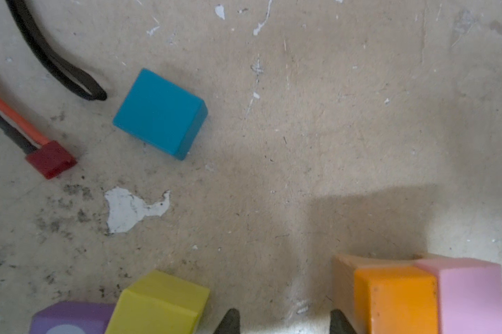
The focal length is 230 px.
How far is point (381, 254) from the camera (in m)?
0.14
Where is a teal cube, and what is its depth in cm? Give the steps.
Pixel: (162, 113)
Endpoints: (147, 142), (177, 86)
Size in pixels = √((177 − 147)² + (142 − 86)²) = 64 px
Physical size ≈ 2.8 cm
Depth = focal length × physical size ÷ size in pixels = 230 × 2.8 ÷ 64 = 10.1 cm
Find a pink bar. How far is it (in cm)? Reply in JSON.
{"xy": [471, 309], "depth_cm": 9.2}
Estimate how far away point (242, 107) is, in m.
0.13
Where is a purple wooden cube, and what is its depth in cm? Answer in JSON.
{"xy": [69, 325], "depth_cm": 9.6}
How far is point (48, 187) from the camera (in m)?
0.11
